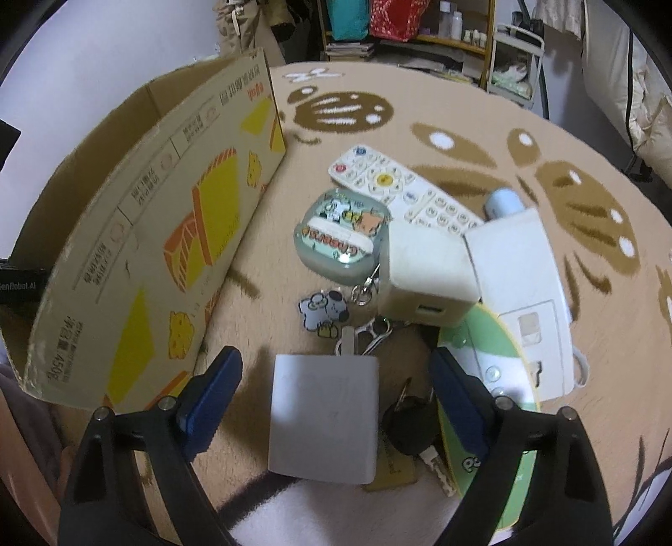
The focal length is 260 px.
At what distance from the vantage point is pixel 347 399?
0.105m

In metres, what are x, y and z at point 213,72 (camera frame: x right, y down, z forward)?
(-0.101, -0.174, 0.148)

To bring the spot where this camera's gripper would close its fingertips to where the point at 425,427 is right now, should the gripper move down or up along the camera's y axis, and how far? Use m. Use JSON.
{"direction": "down", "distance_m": 0.040}

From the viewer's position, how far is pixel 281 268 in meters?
0.168

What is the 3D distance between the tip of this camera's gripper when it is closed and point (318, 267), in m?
0.051

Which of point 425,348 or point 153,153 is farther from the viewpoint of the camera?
point 425,348

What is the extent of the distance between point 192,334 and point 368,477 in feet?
0.410

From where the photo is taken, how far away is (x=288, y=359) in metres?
0.117

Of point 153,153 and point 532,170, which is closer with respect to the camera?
point 153,153

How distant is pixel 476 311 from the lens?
0.405 feet

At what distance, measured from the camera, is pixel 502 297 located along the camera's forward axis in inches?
4.66

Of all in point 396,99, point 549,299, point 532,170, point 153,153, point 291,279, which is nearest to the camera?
point 153,153

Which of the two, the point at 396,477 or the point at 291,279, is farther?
the point at 291,279

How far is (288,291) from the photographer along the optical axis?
16.0cm

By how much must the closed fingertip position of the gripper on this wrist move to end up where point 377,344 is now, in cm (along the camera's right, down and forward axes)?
(2.3, 0.0, 1.2)

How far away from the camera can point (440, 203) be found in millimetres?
159

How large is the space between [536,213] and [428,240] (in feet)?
0.227

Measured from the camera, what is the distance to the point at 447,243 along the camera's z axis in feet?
0.411

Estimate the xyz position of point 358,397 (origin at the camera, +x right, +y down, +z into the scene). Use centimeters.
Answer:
(1.0, 5.2, 10.5)

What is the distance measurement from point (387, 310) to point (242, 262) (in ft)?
0.356

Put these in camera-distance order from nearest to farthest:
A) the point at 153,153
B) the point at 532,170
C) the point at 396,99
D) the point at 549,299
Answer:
the point at 153,153 → the point at 549,299 → the point at 532,170 → the point at 396,99

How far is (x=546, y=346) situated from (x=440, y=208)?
0.361 feet

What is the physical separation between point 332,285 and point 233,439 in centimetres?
11.2

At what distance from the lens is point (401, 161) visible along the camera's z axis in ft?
0.671

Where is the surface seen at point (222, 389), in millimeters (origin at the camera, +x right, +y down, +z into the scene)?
(-42, 42, 85)

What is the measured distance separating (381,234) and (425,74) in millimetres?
404

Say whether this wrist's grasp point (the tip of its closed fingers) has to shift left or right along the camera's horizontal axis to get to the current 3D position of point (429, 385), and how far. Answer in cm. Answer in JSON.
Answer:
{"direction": "right", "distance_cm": 5.1}
